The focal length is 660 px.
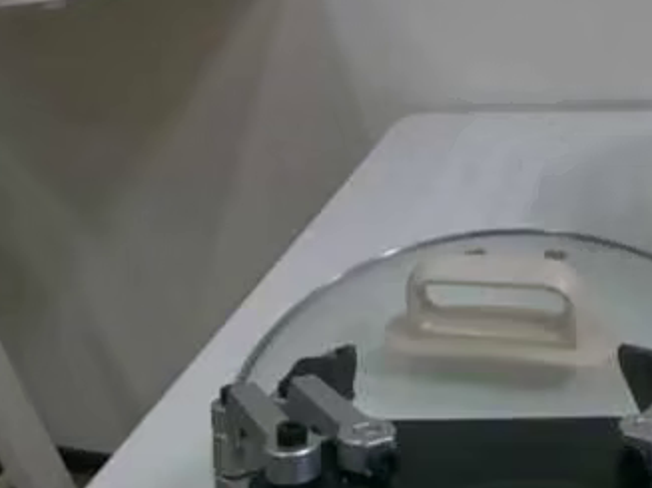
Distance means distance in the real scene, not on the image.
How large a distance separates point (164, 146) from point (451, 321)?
0.627 m

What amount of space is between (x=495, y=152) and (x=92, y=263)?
67.3 centimetres

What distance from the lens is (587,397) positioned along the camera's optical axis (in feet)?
1.033

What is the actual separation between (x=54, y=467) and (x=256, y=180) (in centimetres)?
58.5

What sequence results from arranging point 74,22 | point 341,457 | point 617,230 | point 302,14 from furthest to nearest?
1. point 74,22
2. point 302,14
3. point 617,230
4. point 341,457

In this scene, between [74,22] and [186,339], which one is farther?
[186,339]

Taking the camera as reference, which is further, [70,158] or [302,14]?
[70,158]

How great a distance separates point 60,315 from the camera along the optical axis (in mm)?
1121

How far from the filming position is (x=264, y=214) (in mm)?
872

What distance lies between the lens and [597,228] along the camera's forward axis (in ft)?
1.458

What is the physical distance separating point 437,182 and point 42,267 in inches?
29.09

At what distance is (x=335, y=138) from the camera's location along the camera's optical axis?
77.9 cm

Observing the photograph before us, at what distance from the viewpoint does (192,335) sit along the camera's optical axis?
1.033m

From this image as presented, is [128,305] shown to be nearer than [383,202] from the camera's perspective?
No

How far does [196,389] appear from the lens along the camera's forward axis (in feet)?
1.275

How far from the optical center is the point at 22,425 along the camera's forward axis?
106.4cm

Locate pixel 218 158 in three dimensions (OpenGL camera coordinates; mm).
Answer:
(-130, 108, -857)

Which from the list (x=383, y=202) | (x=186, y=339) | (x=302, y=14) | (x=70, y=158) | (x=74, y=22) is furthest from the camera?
(x=186, y=339)

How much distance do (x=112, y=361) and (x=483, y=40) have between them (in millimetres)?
789

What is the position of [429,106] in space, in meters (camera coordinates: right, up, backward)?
(0.115, 0.152, -0.713)

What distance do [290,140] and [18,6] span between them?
1.313 ft

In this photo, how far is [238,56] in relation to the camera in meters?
0.776

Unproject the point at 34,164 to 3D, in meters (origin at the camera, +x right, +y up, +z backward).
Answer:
(-0.390, 0.112, -0.982)
